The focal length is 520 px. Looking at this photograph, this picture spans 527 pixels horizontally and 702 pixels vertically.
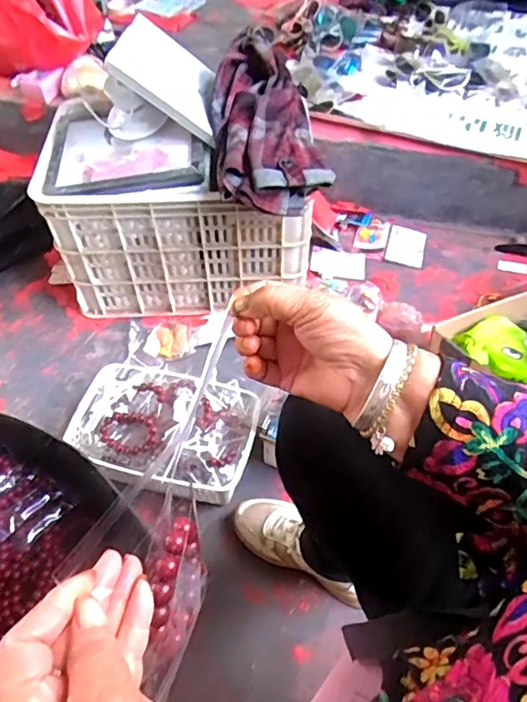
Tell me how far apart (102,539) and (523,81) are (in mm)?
1539

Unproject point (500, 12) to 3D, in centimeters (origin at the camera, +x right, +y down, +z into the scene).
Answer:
(75.3, -107.3, 171.7)

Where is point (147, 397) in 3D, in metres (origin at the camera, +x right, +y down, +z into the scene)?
(-0.187, 0.075, 0.835)

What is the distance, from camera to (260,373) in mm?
376

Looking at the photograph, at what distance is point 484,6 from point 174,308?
1.48m

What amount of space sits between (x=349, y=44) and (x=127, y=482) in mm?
1410

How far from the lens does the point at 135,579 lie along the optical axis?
26.7 centimetres

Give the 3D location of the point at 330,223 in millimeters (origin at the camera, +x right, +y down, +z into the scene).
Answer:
(174, -330, 1371)

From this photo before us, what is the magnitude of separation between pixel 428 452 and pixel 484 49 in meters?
1.62

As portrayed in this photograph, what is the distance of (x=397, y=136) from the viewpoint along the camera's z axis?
1.24 m

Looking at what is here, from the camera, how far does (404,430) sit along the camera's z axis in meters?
0.33

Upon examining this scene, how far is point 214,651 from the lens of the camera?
737 millimetres

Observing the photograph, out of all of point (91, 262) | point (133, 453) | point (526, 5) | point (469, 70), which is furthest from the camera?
point (526, 5)

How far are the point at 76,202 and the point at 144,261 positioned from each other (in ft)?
0.56

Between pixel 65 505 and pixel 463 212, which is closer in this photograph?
pixel 65 505

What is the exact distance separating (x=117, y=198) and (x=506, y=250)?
0.93m

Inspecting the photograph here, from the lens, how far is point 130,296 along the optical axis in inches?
44.00

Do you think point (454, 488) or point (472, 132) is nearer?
point (454, 488)

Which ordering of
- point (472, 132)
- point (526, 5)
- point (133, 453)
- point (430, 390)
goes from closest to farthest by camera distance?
point (430, 390), point (133, 453), point (472, 132), point (526, 5)

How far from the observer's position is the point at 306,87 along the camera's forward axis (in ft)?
4.70

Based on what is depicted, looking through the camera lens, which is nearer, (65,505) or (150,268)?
(65,505)

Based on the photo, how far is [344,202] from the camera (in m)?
1.36

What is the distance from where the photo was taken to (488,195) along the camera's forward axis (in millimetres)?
1280
